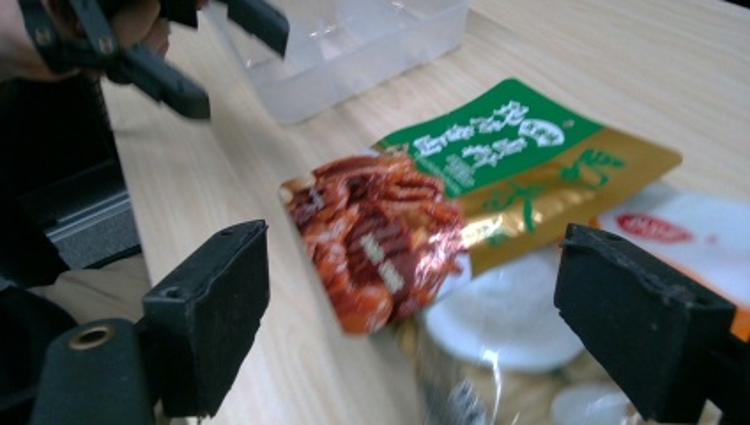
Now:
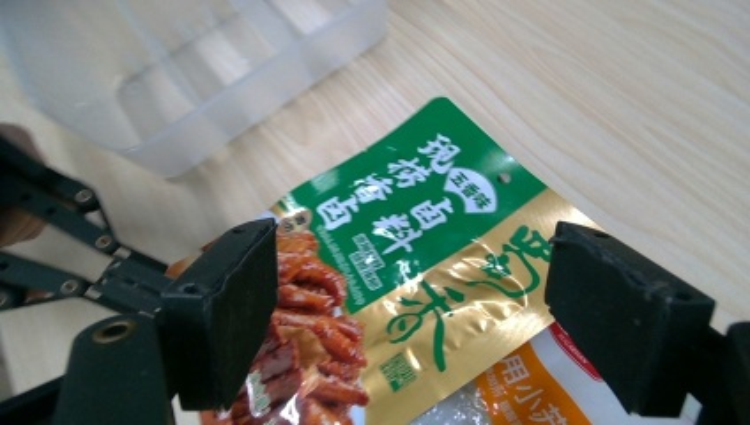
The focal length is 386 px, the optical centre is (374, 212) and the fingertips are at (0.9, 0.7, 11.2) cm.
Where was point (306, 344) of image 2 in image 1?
[413, 218]
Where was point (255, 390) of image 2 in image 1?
[370, 247]
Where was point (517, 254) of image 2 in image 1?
[587, 164]
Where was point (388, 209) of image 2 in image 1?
[473, 143]
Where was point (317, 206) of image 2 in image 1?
[413, 141]
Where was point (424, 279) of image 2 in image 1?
[510, 180]
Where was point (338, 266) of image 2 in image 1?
[435, 174]
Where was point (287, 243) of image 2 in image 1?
[388, 163]
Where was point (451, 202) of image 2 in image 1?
[526, 139]
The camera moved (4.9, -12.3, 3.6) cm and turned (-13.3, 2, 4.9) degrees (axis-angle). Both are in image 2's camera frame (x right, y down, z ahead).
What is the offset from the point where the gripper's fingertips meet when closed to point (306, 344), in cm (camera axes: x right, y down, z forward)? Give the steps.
Same point in image 1: (413, 218)
Lens distortion: small
With the camera's turn undone = (413, 218) rotated by (13.3, -2, -4.9) degrees = (397, 124)
Parallax in y = 124 - 344 = -220 px
Pixels from centre = 124 - 212 = -88 px
Depth = (focal length × move down - pixels from centre × move ahead) / parallax = (386 × (-12.3) - (-88) × 3.6) / (-220) = (-4747.8 - (-316.8)) / (-220) = -4431 / (-220) = 20.1 cm
Right of the camera = (x - centre x) × depth / focal length = (306 - 374) × 20.1 / 386 = -3.5 cm
Down from the camera = (y - centre y) × depth / focal length = (344 - 212) × 20.1 / 386 = 6.9 cm
Offset = (right, down, depth) - fingertips = (-3.5, 6.9, 20.1) - (0.9, 0.7, 11.2) = (-4.4, 6.2, 8.9) cm
Between the fingers? no
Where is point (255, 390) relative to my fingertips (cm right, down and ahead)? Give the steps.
Same point in image 1: (370, 247)
Lens distortion: small
With the camera's turn undone = (370, 247) rotated by (13.3, -2, -4.9) degrees = (356, 158)
Parallax in y = 158 - 390 = -232 px
Pixels from centre = 158 - 212 = -54 px
Depth = (focal length × move down - pixels from centre × move ahead) / parallax = (386 × (-12.3) - (-54) × 3.6) / (-232) = (-4747.8 - (-194.4)) / (-232) = -4553.4 / (-232) = 19.6 cm
Right of the camera = (x - centre x) × depth / focal length = (255 - 374) × 19.6 / 386 = -6.0 cm
Down from the camera = (y - centre y) × depth / focal length = (390 - 212) × 19.6 / 386 = 9.0 cm
Offset = (right, down, depth) - fingertips = (-6.0, 9.0, 19.6) - (0.9, 0.7, 11.2) = (-6.9, 8.3, 8.4) cm
Between the fingers? no
